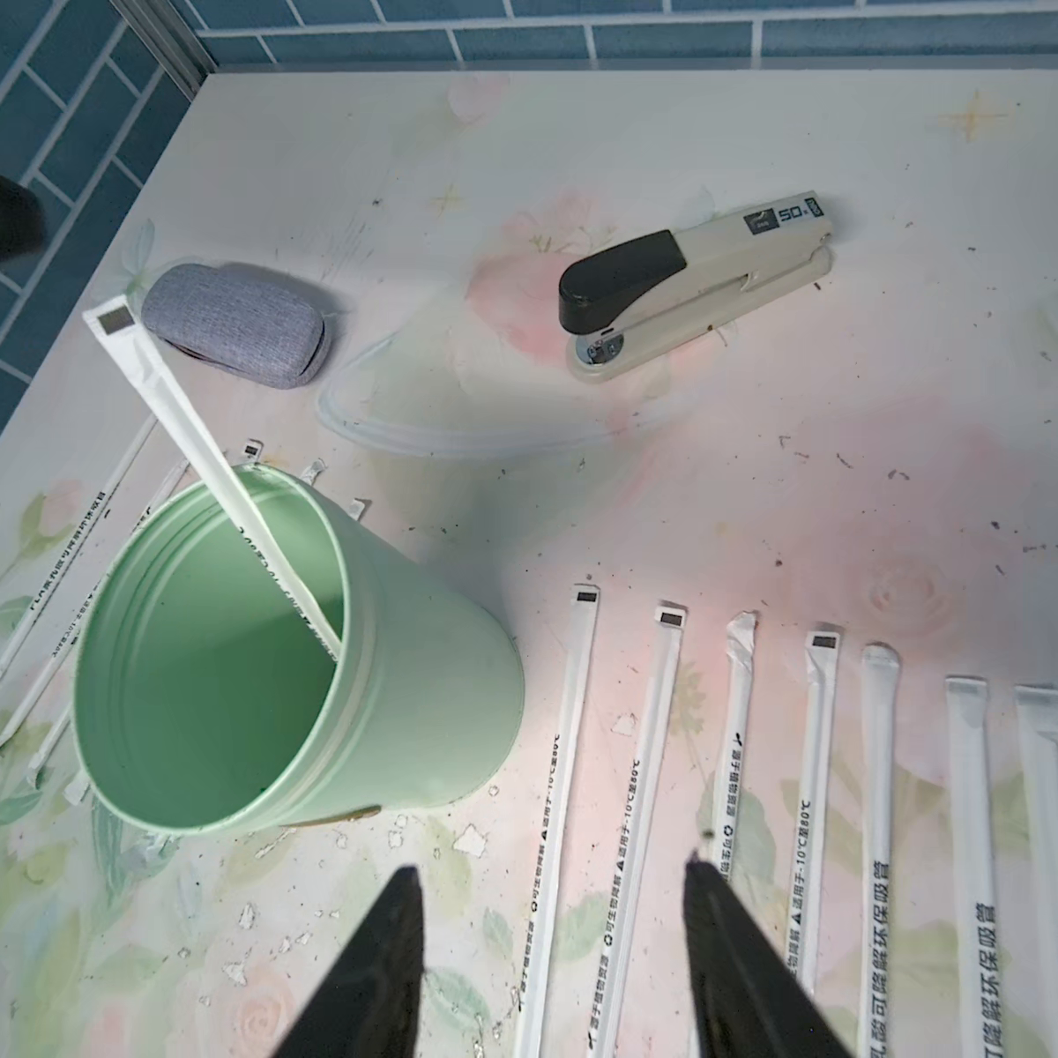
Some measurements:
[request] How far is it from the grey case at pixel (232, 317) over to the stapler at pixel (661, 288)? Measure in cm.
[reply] 29.4
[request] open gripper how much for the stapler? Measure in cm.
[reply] 5.9
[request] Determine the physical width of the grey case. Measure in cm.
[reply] 6.8
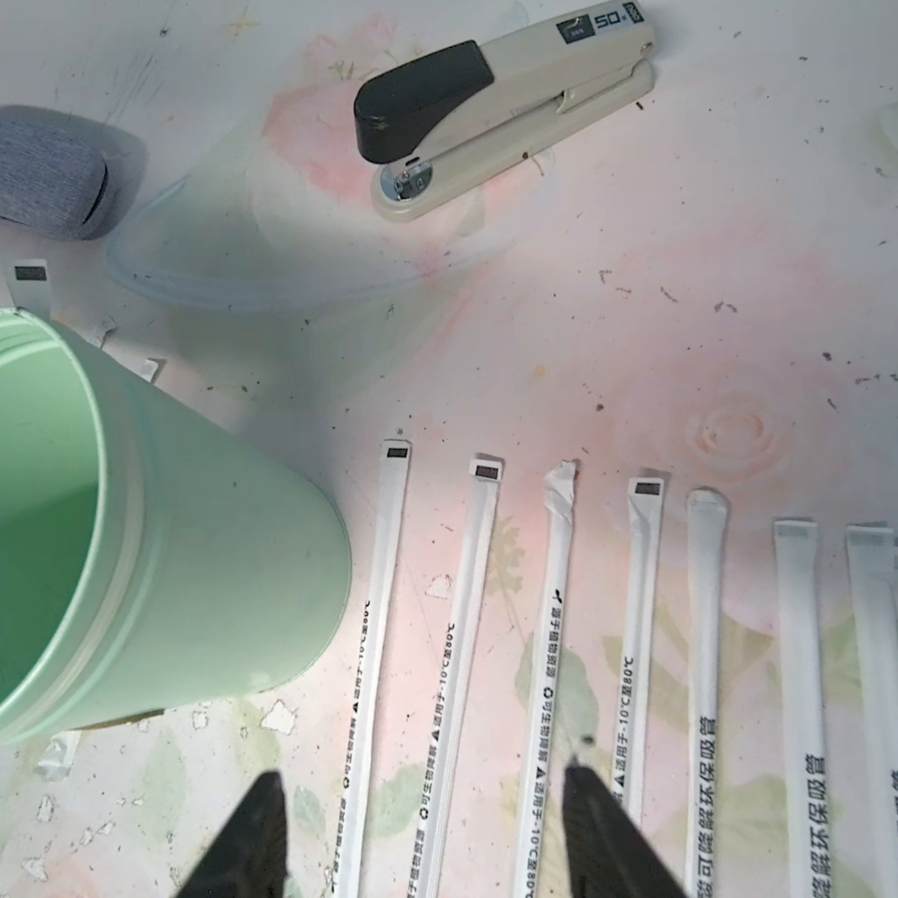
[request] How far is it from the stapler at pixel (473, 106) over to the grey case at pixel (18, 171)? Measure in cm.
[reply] 28.6
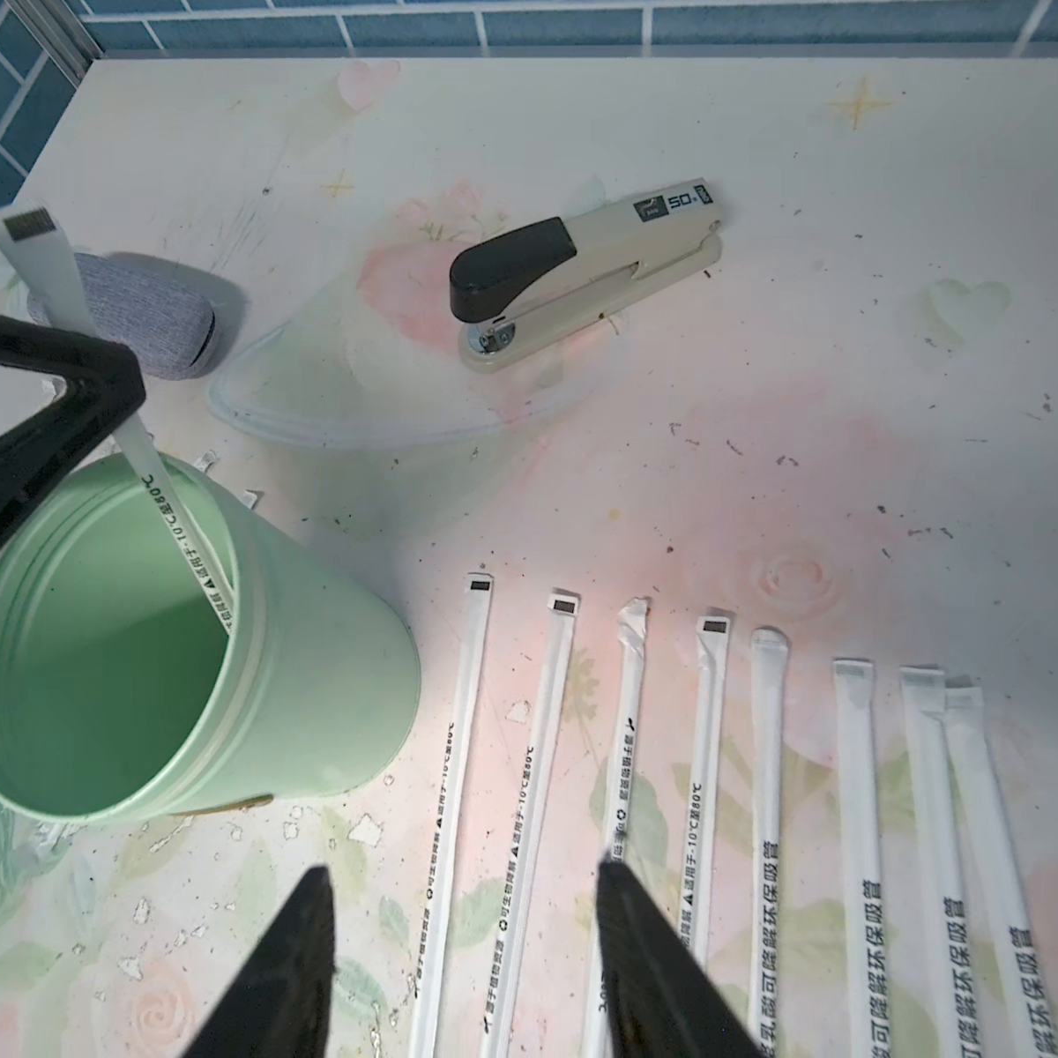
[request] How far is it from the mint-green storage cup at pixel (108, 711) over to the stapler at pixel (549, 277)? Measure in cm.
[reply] 27.8
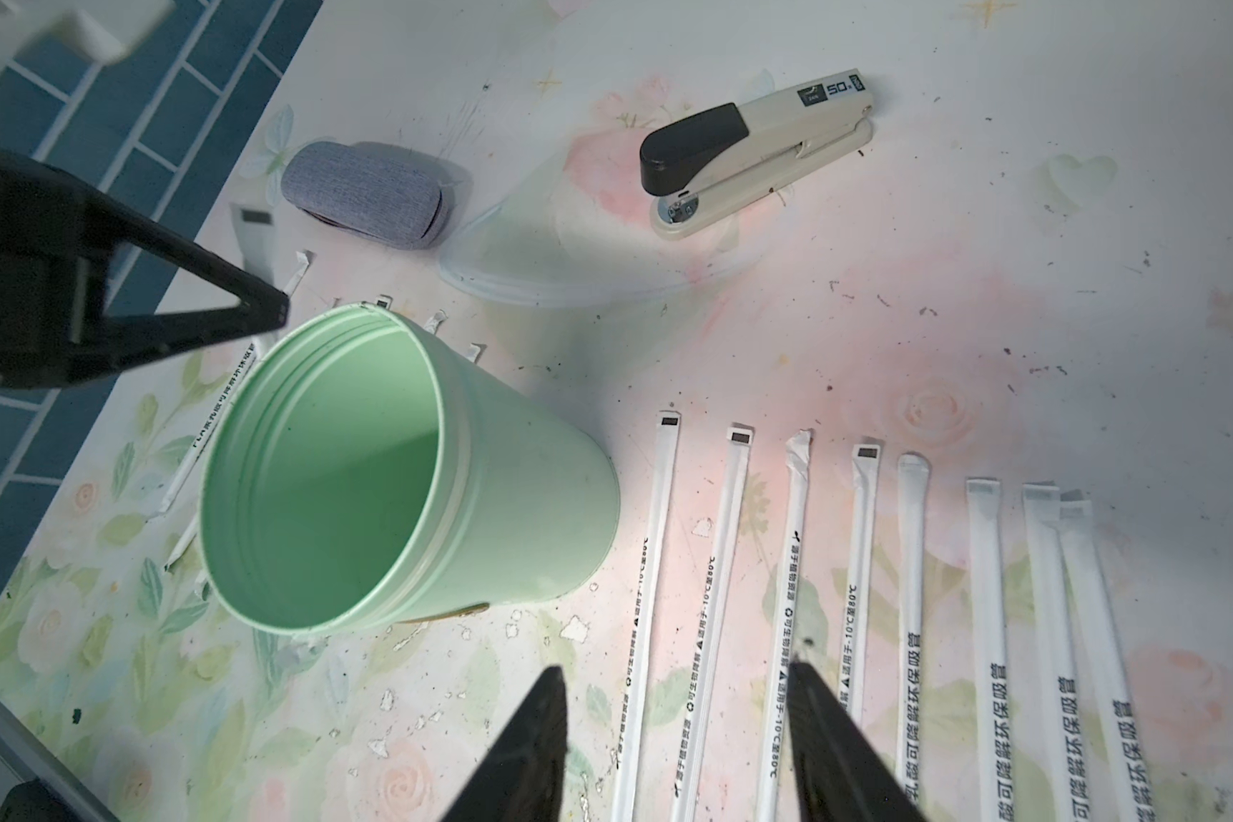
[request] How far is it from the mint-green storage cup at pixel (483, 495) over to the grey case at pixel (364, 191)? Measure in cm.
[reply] 33.2
